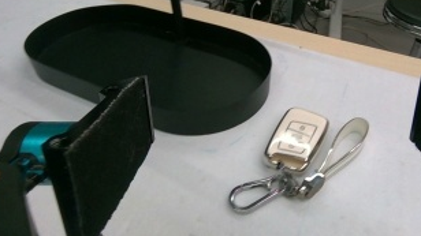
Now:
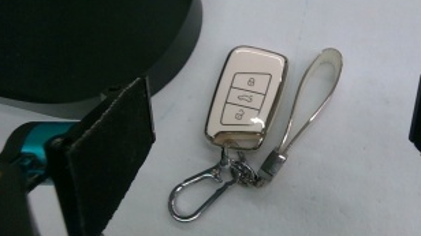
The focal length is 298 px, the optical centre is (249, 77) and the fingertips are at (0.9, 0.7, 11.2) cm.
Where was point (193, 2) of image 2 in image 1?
[266, 78]
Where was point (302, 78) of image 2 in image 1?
[339, 131]
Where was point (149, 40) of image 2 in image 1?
[229, 97]
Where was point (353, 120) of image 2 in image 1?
[375, 171]
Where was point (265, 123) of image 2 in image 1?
[310, 154]
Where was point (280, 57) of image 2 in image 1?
[324, 119]
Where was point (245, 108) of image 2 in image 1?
[296, 142]
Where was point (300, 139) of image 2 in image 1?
[333, 175]
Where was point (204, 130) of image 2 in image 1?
[264, 151]
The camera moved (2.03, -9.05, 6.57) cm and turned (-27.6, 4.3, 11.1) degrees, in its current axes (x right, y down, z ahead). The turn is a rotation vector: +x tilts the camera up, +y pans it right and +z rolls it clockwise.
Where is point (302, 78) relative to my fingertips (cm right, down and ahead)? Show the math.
Same point in image 1: (339, 131)
Lens distortion: small
Without the rotation = (339, 131) rotated by (27.6, -4.3, -11.1) degrees = (313, -32)
Parallax in y = -32 − 78 = -110 px
Pixels from centre = -32 − 77 = -109 px
Depth = (focal length × move down − pixels from centre × move ahead) / parallax = (298 × (-9.05) − (-109) × 6.57) / (-110) = (-2696.9 − (-716.13)) / (-110) = -1980.77 / (-110) = 18.0 cm
Right of the camera = (x − centre x) × depth / focal length = (302 − 249) × 18.0 / 298 = 3.2 cm
Down from the camera = (y − centre y) × depth / focal length = (78 − 77) × 18.0 / 298 = 0.1 cm
From the fingertips = (right, down, depth) − fingertips = (3.2, 0.1, 18.0) − (0.9, 0.7, 11.2) = (2.3, -0.6, 6.8) cm
Between the fingers? no
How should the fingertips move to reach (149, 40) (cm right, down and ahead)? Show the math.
Same point in image 1: (229, 97)
Lens distortion: small
Without the rotation = (229, 97) rotated by (27.6, -4.3, -11.1) degrees = (193, -47)
Parallax in y = -47 − 40 = -87 px
Pixels from centre = -47 − 77 = -124 px
Depth = (focal length × move down − pixels from centre × move ahead) / parallax = (298 × (-9.05) − (-124) × 6.57) / (-87) = (-2696.9 − (-814.68)) / (-87) = -1882.22 / (-87) = 21.6 cm
Right of the camera = (x − centre x) × depth / focal length = (149 − 249) × 21.6 / 298 = -7.2 cm
Down from the camera = (y − centre y) × depth / focal length = (40 − 77) × 21.6 / 298 = -2.7 cm
From the fingertips = (right, down, depth) − fingertips = (-7.2, -2.7, 21.6) − (0.9, 0.7, 11.2) = (-8.1, -3.4, 10.4) cm
Between the fingers? no
